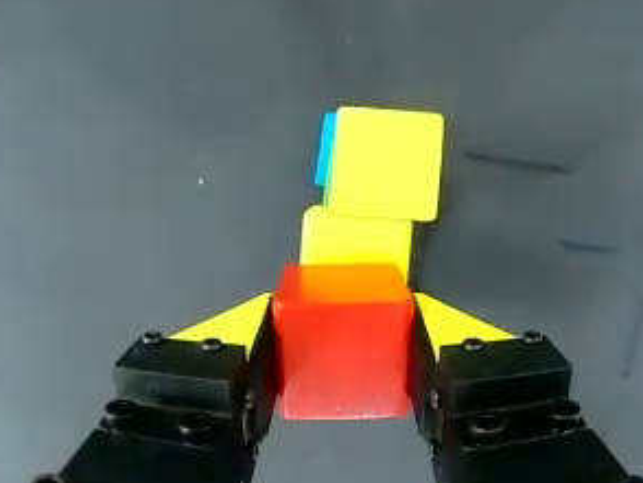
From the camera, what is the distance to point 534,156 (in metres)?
0.20

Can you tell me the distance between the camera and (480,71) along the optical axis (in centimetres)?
19.6

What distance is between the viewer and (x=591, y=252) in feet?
0.67

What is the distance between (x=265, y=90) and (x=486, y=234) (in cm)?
12.4

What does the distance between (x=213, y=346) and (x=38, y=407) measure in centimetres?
26.9

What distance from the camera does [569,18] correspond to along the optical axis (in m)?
0.19

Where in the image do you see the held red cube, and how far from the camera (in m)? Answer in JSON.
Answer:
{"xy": [340, 342], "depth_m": 0.099}

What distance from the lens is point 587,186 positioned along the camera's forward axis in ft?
0.65

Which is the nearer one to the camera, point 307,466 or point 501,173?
point 501,173

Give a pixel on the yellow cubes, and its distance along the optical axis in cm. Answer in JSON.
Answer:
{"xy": [383, 167], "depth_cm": 12.2}

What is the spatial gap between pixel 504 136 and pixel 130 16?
202 millimetres

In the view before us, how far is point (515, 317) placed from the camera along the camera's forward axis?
0.697 feet

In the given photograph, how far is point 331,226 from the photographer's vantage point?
12.6 cm

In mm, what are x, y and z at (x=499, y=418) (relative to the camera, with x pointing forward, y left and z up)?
(67, -27, -30)

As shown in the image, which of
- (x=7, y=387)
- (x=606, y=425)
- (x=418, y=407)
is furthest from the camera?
(x=7, y=387)

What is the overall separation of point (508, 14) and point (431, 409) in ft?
0.62

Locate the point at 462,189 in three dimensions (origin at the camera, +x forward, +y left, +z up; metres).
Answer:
(0.206, -0.065, 0.023)

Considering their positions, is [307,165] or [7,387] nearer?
[307,165]

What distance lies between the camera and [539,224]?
0.20m
